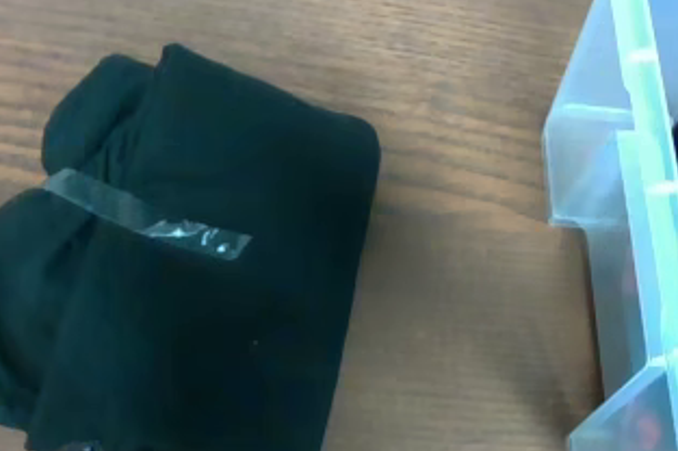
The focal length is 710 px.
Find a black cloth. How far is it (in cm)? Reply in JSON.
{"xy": [144, 345], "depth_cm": 24.4}
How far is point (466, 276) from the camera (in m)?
0.336
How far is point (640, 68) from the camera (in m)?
0.231
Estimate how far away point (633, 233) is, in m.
0.217
